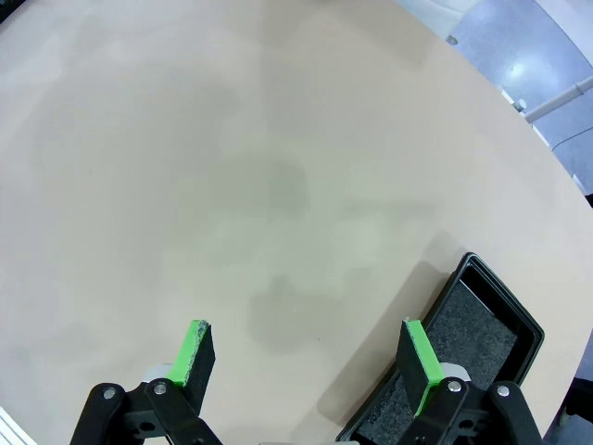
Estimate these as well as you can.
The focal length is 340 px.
Q: So which is further, pixel (x=94, y=415) or pixel (x=159, y=359)?
A: For pixel (x=94, y=415) versus pixel (x=159, y=359), the deeper object is pixel (x=159, y=359).
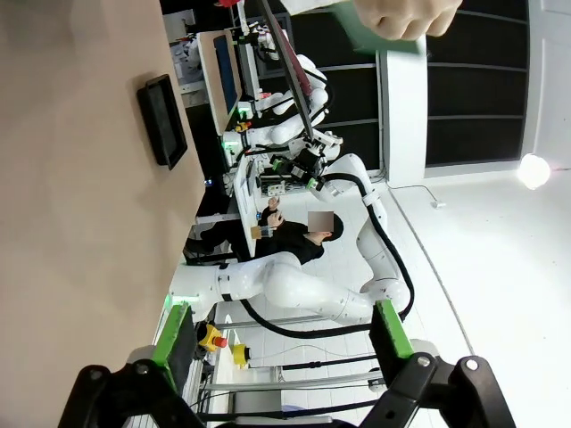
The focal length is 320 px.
Q: So which is further, pixel (x=188, y=387) or pixel (x=550, y=251)?
A: For pixel (x=188, y=387) versus pixel (x=550, y=251), the deeper object is pixel (x=550, y=251).
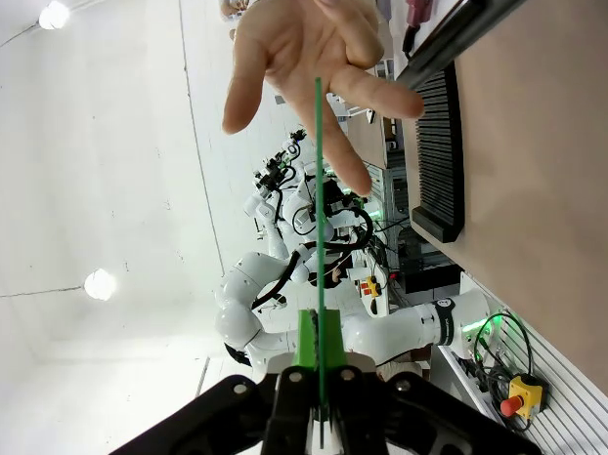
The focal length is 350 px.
Q: So which is further, pixel (x=591, y=239) or pixel (x=90, y=270)?
A: For pixel (x=591, y=239) versus pixel (x=90, y=270), the deeper object is pixel (x=90, y=270).
